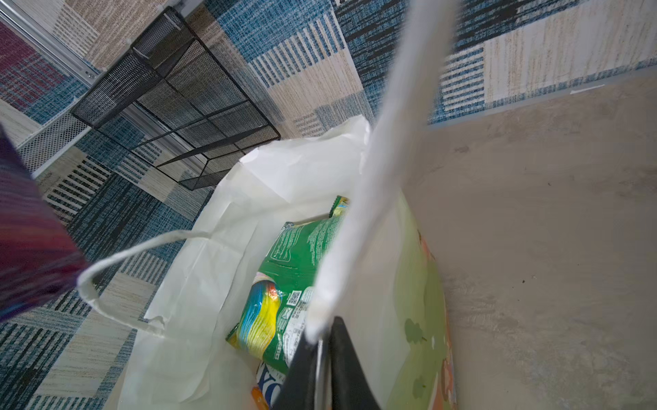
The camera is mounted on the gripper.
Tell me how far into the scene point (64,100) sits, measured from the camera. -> 56.8cm
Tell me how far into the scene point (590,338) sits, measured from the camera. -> 22.5cm
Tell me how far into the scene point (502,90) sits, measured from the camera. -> 42.5cm
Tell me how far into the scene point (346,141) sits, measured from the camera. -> 18.9cm
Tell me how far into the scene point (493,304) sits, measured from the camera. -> 27.4cm
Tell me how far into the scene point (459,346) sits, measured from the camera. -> 26.9cm
